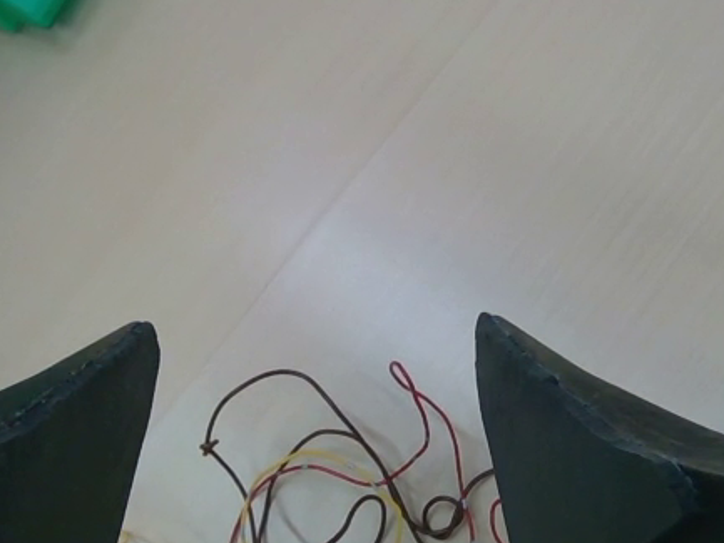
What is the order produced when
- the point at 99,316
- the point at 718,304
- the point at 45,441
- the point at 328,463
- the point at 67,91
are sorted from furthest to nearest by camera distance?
1. the point at 67,91
2. the point at 99,316
3. the point at 328,463
4. the point at 718,304
5. the point at 45,441

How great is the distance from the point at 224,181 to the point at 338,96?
0.073 metres

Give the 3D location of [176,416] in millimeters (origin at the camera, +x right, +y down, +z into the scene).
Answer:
(-85, 66, 302)

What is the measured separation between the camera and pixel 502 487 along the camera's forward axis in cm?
13.0

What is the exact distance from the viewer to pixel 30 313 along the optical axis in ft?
1.151

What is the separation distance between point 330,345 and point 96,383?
0.599 feet

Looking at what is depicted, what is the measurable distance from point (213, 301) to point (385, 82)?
0.138 m

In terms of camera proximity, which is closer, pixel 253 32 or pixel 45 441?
pixel 45 441

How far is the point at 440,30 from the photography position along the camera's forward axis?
329mm

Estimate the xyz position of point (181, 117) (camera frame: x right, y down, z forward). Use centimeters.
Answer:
(-10.2, -8.7, 36.5)

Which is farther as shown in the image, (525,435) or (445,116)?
(445,116)

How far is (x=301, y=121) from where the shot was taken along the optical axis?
1.106 ft

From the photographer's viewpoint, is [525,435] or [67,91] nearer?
[525,435]

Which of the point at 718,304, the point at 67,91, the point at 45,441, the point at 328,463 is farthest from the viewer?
the point at 67,91

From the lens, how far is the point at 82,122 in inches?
15.36

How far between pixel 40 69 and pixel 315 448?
0.318m

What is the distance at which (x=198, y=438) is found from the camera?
29.4 cm

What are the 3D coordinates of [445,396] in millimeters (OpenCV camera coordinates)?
(33, 50, 266)

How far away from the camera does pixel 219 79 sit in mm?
366

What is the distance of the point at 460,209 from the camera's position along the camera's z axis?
0.958 ft

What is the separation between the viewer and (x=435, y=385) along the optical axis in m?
0.269

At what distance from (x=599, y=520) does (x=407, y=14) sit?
0.305m

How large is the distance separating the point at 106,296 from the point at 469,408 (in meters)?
0.195
